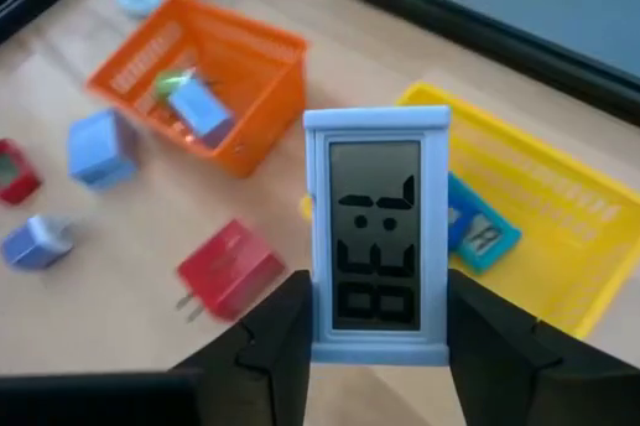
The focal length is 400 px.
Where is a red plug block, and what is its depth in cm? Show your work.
Position in the image: (233, 266)
Edge pixels: (200, 300), (261, 239)
Apparent span = sqrt((261 - 200)^2 + (300 - 239)^2) = 86 px
Actual span: about 5.3 cm
Depth = focal length * actual span / apparent span = 400 * 5.3 / 86 = 24.7 cm
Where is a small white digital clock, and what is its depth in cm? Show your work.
Position in the image: (375, 147)
Edge pixels: (376, 108), (376, 363)
Apparent span = 363 - 108 = 255 px
Actual span: about 6.0 cm
Depth = focal length * actual span / apparent span = 400 * 6.0 / 255 = 9.4 cm
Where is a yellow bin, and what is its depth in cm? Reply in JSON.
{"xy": [589, 223], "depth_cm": 22.8}
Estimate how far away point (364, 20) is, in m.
0.37
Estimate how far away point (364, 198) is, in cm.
9.5
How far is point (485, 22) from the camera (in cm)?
31.7
